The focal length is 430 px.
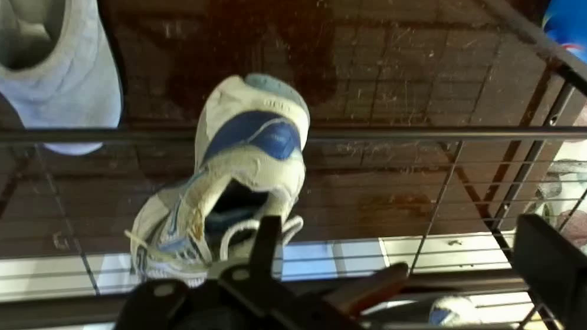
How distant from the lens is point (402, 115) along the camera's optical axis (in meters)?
0.575

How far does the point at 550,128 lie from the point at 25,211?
675 mm

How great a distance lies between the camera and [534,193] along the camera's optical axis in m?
0.707

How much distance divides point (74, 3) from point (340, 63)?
27.6cm

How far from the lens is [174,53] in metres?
0.486

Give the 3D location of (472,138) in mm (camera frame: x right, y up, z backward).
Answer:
(178, 27, -420)

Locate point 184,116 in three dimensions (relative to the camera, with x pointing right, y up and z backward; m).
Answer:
(-0.133, 0.059, -0.543)

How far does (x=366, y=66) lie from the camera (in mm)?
521

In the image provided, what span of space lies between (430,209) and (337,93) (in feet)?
0.939

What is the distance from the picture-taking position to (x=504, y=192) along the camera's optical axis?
2.282ft

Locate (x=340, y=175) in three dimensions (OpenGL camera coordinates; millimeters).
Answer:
(70, -16, -636)

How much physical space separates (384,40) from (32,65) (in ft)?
1.192

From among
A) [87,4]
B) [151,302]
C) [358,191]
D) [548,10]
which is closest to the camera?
[151,302]

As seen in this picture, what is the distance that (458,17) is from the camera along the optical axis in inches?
19.34

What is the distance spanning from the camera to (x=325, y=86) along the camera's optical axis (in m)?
0.534

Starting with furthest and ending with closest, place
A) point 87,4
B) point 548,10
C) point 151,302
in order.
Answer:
point 548,10 → point 87,4 → point 151,302

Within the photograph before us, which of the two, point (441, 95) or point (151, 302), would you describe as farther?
point (441, 95)

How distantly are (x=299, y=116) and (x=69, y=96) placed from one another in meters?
0.233

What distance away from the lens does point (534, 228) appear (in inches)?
5.54

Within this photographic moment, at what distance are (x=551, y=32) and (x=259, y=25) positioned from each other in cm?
32.8

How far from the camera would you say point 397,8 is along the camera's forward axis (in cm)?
47.7

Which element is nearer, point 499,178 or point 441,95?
point 441,95

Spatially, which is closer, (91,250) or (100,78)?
(100,78)
